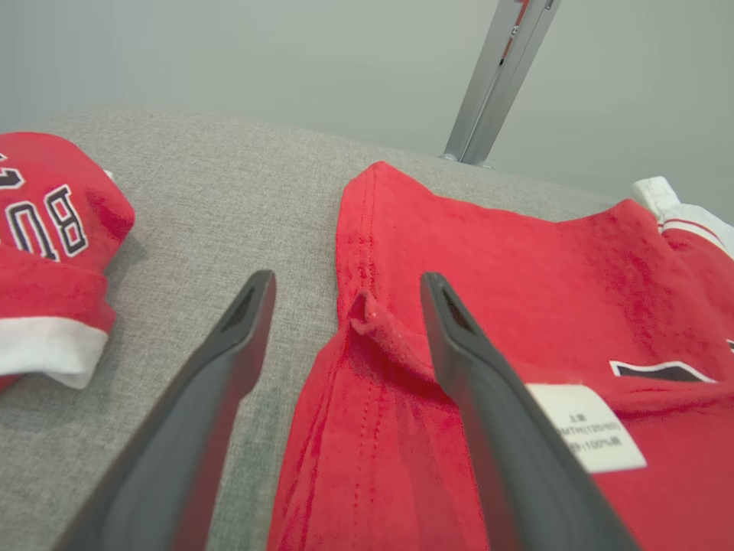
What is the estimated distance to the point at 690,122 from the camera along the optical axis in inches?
22.59

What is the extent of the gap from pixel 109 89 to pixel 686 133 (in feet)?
3.117

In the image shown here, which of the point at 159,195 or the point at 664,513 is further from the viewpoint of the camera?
the point at 159,195

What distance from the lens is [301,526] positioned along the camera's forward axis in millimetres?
101

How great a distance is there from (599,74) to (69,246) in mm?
669

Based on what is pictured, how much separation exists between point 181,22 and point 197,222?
516 millimetres

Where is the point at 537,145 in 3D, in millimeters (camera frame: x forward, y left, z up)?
(620, -280, 213)

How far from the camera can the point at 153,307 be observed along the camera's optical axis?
153 millimetres

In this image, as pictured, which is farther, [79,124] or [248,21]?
[248,21]

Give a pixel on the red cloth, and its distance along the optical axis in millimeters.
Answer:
[611,306], 208 millimeters

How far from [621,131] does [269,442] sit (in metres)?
0.693

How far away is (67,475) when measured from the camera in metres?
0.107

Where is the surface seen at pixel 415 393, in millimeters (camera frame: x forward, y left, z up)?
(136, -17, -42)

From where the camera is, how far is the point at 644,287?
0.674ft

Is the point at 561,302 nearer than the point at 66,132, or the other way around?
the point at 561,302

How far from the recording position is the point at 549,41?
518 mm

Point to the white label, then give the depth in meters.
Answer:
(585,428), 0.126 meters

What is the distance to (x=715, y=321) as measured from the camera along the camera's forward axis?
18.5 centimetres

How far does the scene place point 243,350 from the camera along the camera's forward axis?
0.078 m
